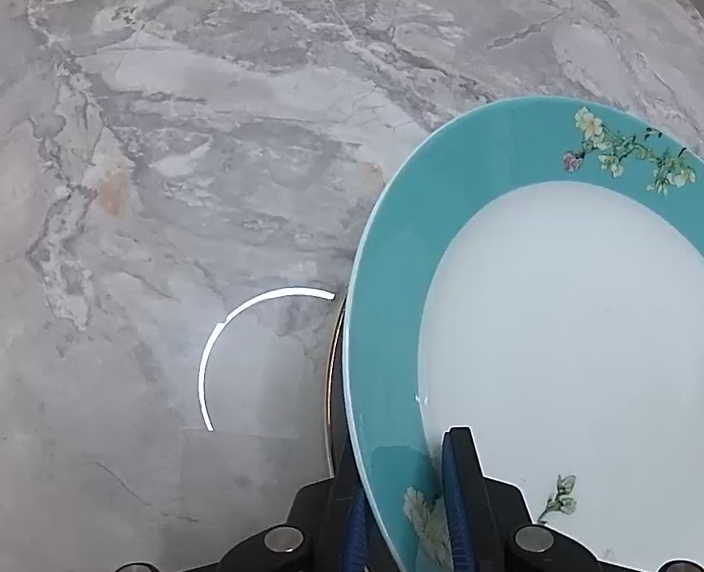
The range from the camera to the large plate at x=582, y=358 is 0.151 meters.
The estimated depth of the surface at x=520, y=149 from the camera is 0.157 meters.
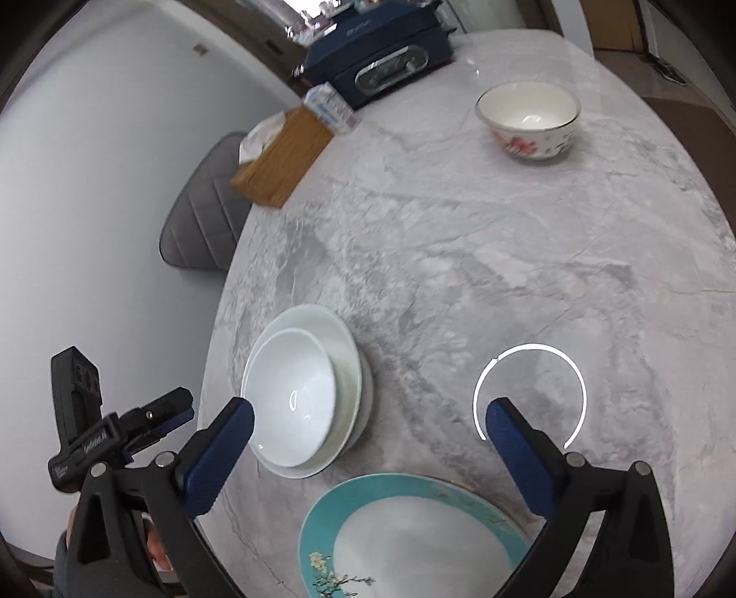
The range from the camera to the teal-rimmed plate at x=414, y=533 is 0.184 meters.
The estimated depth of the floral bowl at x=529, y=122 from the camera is 0.235 meters.
